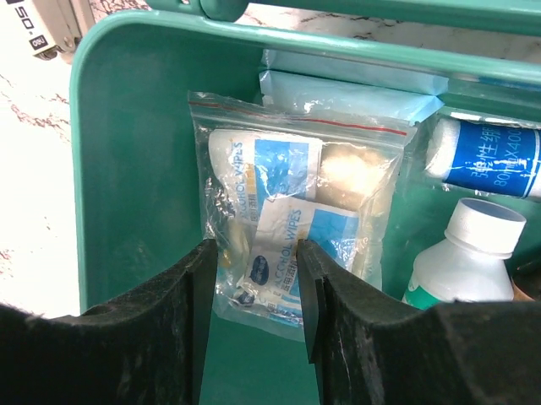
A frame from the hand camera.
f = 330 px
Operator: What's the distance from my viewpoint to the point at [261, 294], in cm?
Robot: 16.0
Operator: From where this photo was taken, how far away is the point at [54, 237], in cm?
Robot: 29.5
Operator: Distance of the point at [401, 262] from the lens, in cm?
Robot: 19.7
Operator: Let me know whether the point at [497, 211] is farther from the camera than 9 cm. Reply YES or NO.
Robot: YES
